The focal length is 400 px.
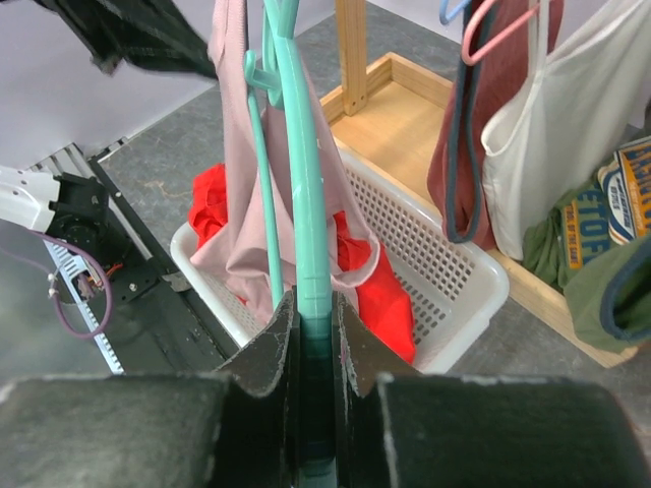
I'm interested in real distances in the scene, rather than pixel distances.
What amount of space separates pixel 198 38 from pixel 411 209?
0.992ft

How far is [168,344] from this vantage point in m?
0.55

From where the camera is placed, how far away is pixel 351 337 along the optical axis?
0.319ft

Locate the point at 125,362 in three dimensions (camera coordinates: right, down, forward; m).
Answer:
(-0.270, 0.161, 0.538)

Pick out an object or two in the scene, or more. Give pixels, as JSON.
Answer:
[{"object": "hanger", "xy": [309, 204]}]

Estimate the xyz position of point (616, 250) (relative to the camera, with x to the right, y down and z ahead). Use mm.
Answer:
(247, 5, 330)

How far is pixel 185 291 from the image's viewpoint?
59.5 cm

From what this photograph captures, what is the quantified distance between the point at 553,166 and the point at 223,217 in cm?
38.4

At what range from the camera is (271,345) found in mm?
92

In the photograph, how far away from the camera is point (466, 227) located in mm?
437

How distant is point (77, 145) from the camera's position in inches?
31.34

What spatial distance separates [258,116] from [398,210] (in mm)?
316

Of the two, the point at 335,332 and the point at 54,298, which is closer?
the point at 335,332

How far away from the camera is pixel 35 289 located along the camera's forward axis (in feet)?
2.03

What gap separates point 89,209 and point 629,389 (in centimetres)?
69.5

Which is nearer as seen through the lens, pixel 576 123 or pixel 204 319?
pixel 576 123

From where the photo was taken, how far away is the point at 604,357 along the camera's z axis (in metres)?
0.45

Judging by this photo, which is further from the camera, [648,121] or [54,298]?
[54,298]
